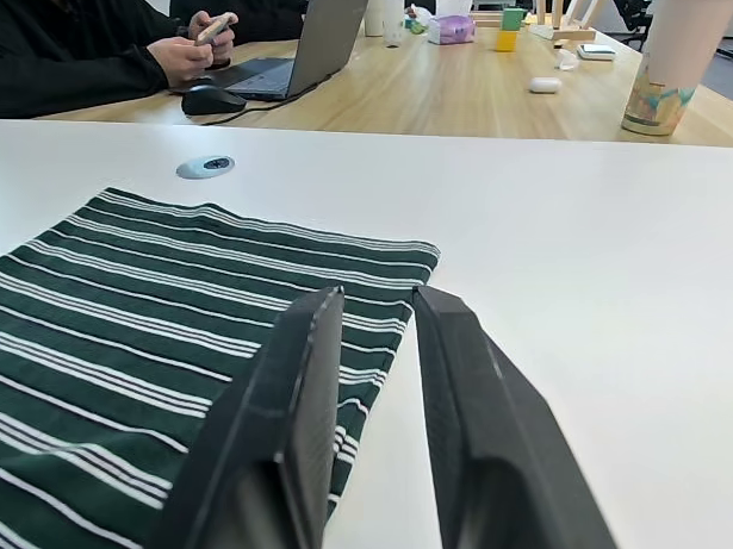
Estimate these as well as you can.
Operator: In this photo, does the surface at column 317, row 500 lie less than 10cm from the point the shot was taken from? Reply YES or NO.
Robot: YES.
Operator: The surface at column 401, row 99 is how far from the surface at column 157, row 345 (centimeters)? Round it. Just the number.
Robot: 55
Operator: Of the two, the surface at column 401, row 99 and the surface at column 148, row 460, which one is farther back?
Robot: surface at column 401, row 99
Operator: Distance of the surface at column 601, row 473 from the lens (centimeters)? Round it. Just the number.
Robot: 15
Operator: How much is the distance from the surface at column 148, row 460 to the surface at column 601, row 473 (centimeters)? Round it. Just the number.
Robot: 19
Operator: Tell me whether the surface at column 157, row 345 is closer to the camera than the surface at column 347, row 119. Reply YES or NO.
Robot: YES.
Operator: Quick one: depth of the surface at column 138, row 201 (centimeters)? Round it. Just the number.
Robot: 34
